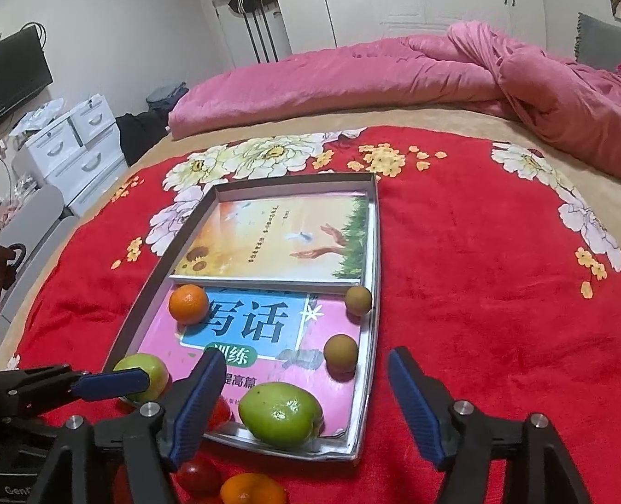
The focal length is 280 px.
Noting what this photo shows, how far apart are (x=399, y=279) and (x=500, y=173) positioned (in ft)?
0.76

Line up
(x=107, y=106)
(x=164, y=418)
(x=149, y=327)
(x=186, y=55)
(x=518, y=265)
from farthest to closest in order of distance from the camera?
(x=186, y=55)
(x=107, y=106)
(x=149, y=327)
(x=518, y=265)
(x=164, y=418)

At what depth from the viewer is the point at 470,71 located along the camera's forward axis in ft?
1.65

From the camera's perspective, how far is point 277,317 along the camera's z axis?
237mm

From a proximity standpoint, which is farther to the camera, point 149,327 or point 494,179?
point 494,179

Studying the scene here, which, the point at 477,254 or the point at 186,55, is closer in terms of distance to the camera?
the point at 477,254

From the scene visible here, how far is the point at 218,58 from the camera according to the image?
8.624 ft

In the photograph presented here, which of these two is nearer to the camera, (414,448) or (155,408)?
(155,408)

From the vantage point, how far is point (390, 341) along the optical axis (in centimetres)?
20.1

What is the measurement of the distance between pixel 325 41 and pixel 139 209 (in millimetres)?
2420

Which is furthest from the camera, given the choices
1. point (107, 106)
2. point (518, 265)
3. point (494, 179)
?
point (107, 106)

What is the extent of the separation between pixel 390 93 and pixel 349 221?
0.45 metres

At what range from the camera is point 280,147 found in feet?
1.56

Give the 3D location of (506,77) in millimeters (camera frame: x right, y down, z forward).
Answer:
(391, -365, 383)

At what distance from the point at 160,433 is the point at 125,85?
2461mm

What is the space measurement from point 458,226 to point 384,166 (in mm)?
147

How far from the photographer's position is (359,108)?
61.7 centimetres

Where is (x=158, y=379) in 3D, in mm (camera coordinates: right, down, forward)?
(-122, 99, 185)

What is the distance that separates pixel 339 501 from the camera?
12.5 centimetres

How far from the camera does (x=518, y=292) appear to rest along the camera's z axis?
19.7cm

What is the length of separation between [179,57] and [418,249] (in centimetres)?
297.2

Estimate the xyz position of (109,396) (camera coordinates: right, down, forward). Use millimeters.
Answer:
(-138, 95, 138)

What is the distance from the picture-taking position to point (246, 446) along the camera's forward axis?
13.5cm
